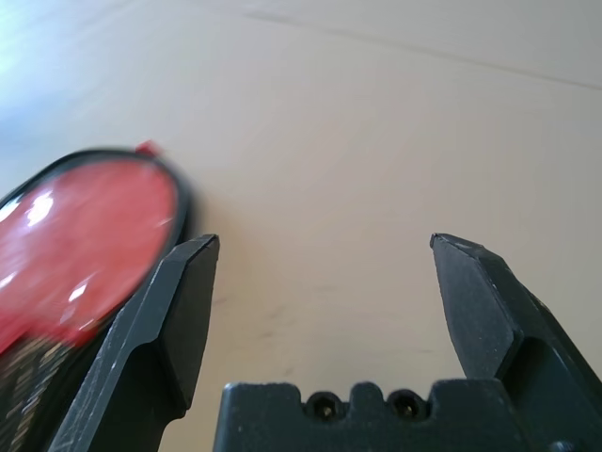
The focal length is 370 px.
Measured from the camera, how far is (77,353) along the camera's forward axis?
21.8 centimetres

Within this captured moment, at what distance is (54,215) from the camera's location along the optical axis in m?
0.30

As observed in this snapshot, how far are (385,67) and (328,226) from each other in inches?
8.85

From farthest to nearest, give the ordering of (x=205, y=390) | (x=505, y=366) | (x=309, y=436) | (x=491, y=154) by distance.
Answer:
(x=491, y=154)
(x=205, y=390)
(x=505, y=366)
(x=309, y=436)

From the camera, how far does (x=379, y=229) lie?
26.5cm

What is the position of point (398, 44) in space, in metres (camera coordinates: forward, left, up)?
(0.425, -0.119, 0.209)

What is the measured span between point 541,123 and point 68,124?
460 mm

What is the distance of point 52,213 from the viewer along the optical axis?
0.30 meters

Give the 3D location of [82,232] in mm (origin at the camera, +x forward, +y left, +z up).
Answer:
(287, 166, -5)

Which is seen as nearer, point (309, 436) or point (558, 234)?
point (309, 436)

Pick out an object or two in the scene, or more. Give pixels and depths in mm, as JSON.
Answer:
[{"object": "case", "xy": [86, 236], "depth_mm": 283}]

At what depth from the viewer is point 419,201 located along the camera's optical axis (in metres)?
0.28

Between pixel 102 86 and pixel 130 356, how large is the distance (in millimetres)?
449

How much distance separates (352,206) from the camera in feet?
0.92

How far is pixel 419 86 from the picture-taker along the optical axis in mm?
369

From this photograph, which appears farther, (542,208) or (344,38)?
(344,38)

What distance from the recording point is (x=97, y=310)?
23.9 cm

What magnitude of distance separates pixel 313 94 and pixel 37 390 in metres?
0.33
